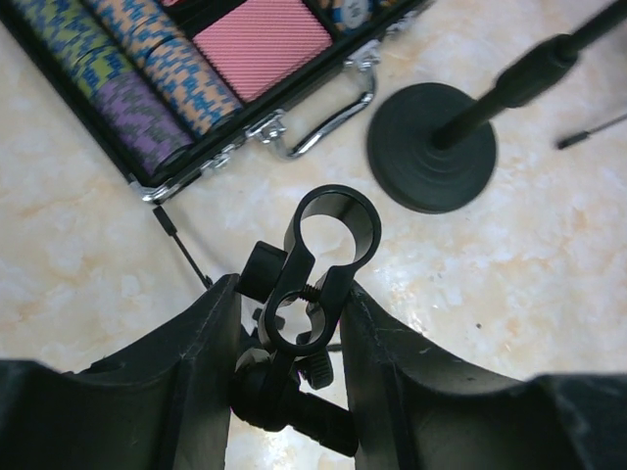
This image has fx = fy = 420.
<question>Tell me if the spot at pixel (254, 392) is nearer to the camera than 25 cm.
a: Yes
b: No</question>
<answer>a</answer>
<question>I need to know if the spot at pixel (615, 422) is closer than 7 cm to the camera.
a: Yes
b: No</question>
<answer>a</answer>
<question>What's the front-to-back distance from the spot at pixel (194, 435) to the spot at pixel (529, 29), relative to the camera?
a: 31.9 cm
b: 221.0 cm
c: 116.0 cm
d: 60.9 cm</question>
<answer>a</answer>
<question>From this vantage point, how far off is the spot at pixel (341, 104)?
a: 21.3 cm
b: 35.3 cm</question>
<answer>b</answer>
